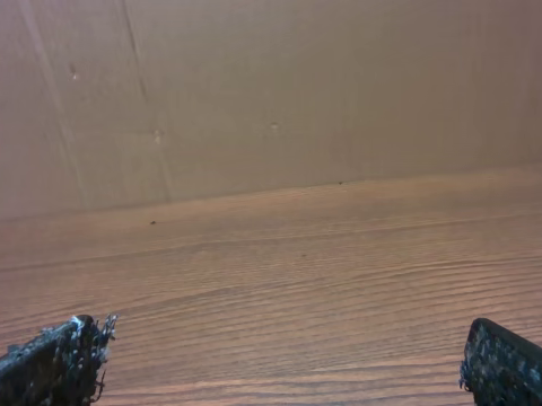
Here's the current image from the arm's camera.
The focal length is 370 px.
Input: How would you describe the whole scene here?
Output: A brown surface with visible wood grain stretches across the view, empty apart from a few tiny dark specks. Behind it stands a plain tan-brown panel with some faint marks and streaks. Dark, shiny, ragged-looking fingertips poke in at the bottom left and bottom right.
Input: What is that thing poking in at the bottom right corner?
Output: A dark gripper fingertip
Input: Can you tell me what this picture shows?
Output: It shows a mostly bare wood-grain surface in front of a plain brownish panel, with two dark, rough-textured gripper tips at the lower corners.
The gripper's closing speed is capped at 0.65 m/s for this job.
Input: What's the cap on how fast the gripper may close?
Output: 0.65 m/s
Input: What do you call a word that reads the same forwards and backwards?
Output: A palindrome
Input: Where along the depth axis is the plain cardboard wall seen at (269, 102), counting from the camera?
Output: 22.9 inches
